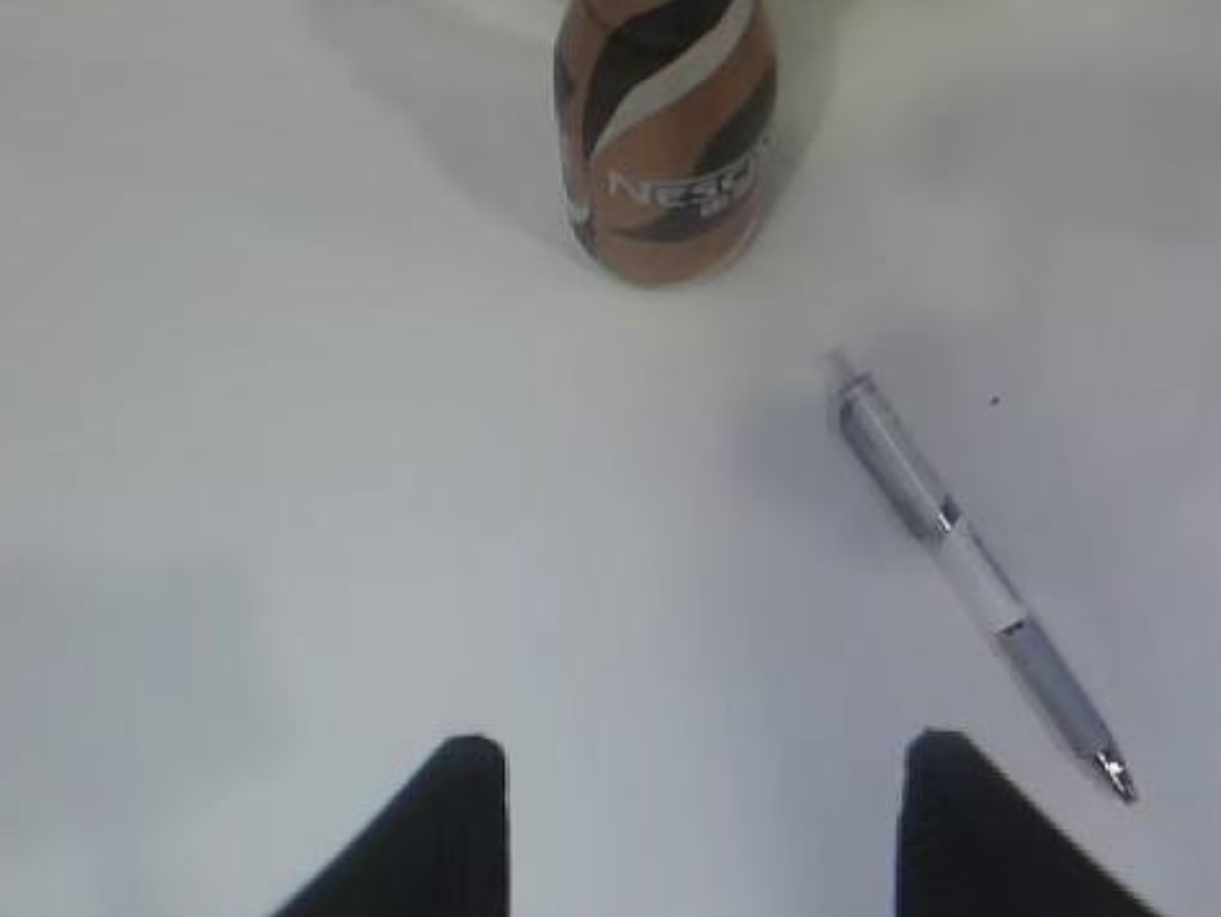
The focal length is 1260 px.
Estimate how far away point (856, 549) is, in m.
0.363
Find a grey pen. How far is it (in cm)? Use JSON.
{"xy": [871, 428], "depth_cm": 36.4}
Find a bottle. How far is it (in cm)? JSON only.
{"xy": [665, 57], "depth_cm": 28.3}
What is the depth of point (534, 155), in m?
0.394
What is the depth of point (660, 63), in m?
0.284
